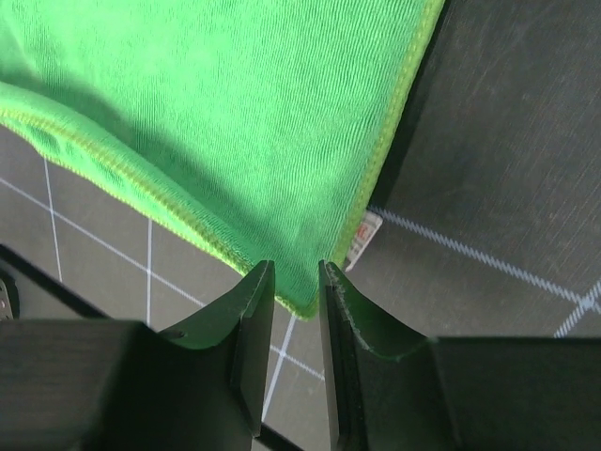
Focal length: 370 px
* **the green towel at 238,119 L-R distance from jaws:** left 2.5 cm
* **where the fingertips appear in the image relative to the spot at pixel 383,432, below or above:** above
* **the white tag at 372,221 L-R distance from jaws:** right 3.3 cm
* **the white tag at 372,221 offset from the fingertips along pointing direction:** 2.1 cm
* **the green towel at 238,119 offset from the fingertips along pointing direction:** 5.5 cm
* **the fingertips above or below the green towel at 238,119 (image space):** below
